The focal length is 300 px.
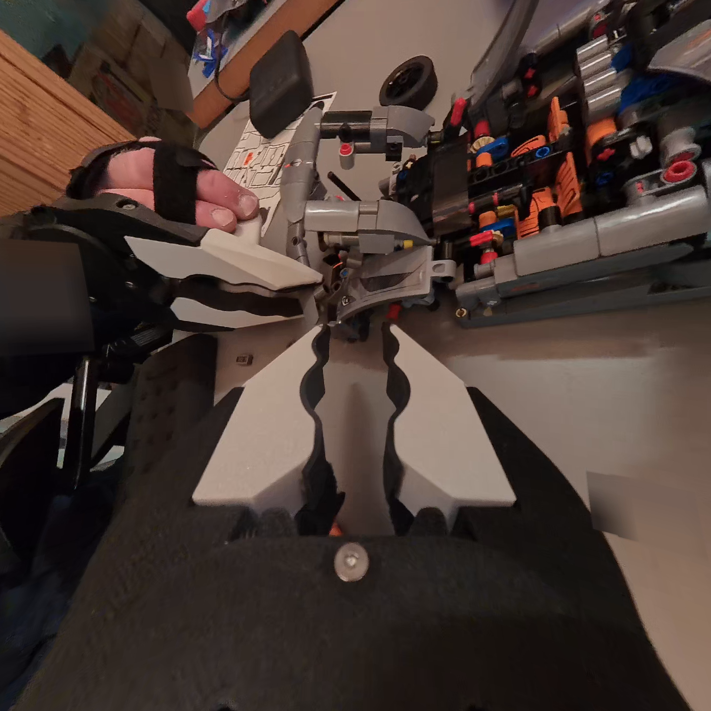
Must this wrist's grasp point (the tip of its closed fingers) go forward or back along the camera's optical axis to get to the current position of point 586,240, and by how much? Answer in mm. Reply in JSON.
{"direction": "back", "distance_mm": 54}

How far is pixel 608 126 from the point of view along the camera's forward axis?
0.100 m

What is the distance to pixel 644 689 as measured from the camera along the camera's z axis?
0.040 metres

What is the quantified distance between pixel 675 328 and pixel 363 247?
0.130 m

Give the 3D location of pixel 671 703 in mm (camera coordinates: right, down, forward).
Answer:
(42, 46, 40)

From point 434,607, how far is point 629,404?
123 millimetres

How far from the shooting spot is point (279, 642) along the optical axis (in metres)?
0.041

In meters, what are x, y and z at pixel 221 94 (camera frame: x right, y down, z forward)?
(-0.183, -0.356, 0.407)

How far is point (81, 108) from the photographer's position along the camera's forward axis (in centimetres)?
43.7

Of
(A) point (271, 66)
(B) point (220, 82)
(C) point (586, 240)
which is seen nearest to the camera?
(C) point (586, 240)

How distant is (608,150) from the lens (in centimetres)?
9.9

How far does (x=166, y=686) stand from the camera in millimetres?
38

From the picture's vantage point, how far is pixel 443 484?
0.216 ft

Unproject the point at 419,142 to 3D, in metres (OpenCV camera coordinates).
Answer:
(0.031, -0.105, 0.147)

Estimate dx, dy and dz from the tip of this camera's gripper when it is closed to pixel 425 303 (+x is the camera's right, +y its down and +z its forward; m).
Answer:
(0.038, -0.014, 0.011)

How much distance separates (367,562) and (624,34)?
0.184 meters

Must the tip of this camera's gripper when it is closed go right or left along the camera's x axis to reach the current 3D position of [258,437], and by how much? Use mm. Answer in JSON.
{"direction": "left", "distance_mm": 25}

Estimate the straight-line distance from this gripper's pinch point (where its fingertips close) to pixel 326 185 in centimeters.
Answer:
17.2

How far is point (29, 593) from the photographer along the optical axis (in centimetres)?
24.1

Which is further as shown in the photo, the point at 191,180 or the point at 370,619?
the point at 191,180

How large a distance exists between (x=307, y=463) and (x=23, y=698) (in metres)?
0.049

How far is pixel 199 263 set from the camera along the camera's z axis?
6.39 inches

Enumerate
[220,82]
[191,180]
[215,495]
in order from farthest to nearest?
[220,82]
[191,180]
[215,495]

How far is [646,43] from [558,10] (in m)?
0.163

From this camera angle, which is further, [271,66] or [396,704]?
[271,66]

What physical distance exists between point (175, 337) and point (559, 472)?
0.353 meters

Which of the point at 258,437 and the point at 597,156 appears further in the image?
the point at 597,156
